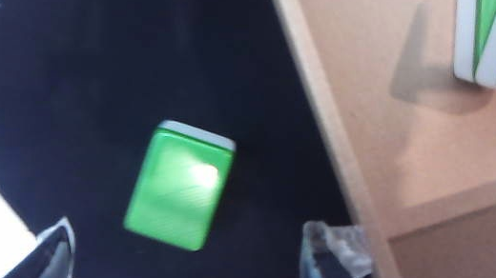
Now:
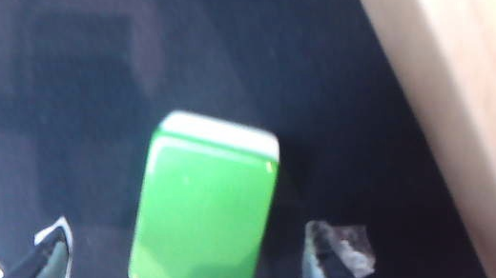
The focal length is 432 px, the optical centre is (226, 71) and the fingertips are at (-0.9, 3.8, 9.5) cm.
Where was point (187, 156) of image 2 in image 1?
[173, 142]
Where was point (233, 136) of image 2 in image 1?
[204, 135]
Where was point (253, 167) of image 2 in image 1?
[216, 153]
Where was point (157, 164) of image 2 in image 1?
[154, 146]
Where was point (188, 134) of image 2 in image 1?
[176, 131]
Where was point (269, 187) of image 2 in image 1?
[226, 166]
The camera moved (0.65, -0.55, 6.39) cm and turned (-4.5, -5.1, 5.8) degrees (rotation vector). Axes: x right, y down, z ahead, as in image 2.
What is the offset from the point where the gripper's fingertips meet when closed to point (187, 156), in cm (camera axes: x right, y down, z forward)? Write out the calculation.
Match in image 1: (173, 142)
Lens distortion: small
Without the rotation = (173, 142) rotated by (4.5, 5.1, -5.8) degrees = (218, 110)
Shift in y = 110 − 156 = -46 px
Pixels from centre = 110 − 71 = 39 px
Depth = (focal length × move down − pixels from centre × move ahead) ÷ shift = (432 × (-0.55) − 39 × 6.39) ÷ (-46) = (-237.6 − 249.21) ÷ (-46) = -486.81 ÷ (-46) = 10.6 cm
Right of the camera = (x − centre x) × depth ÷ focal length = (187 − 226) × 10.6 ÷ 432 = -1.0 cm
Down from the camera = (y − centre y) × depth ÷ focal length = (156 − 71) × 10.6 ÷ 432 = 2.1 cm
Offset = (right, down, depth) − fingertips = (-1.0, 2.1, 10.6) − (-0.9, 3.8, 9.5) = (-0.1, -1.7, 1.1) cm
Between the fingers? no
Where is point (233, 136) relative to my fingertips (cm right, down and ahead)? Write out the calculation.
Match in image 1: (204, 135)
Lens distortion: small
Without the rotation = (204, 135) rotated by (4.5, 5.1, -5.8) degrees = (247, 101)
Shift in y = 101 − 136 = -35 px
Pixels from centre = 101 − 71 = 30 px
Depth = (focal length × move down − pixels from centre × move ahead) ÷ shift = (432 × (-0.55) − 30 × 6.39) ÷ (-35) = (-237.6 − 191.7) ÷ (-35) = -429.3 ÷ (-35) = 12.3 cm
Right of the camera = (x − centre x) × depth ÷ focal length = (233 − 226) × 12.3 ÷ 432 = 0.2 cm
Down from the camera = (y − centre y) × depth ÷ focal length = (136 − 71) × 12.3 ÷ 432 = 1.9 cm
Offset = (right, down, depth) − fingertips = (0.2, 1.9, 12.3) − (-0.9, 3.8, 9.5) = (1.1, -1.9, 2.8) cm
Between the fingers? no
